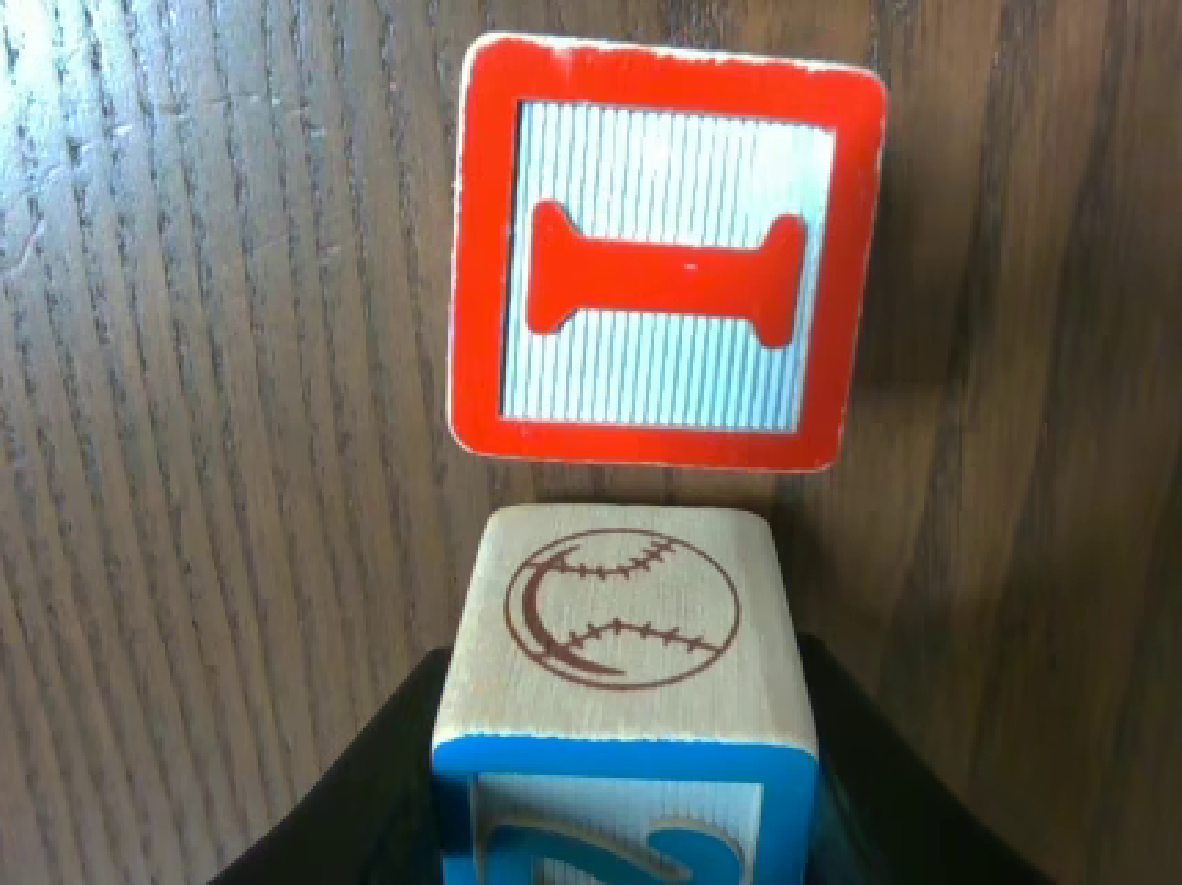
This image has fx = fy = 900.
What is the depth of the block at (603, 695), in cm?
7.4
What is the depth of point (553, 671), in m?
0.07
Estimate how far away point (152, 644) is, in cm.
10.2
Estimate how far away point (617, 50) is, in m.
0.06
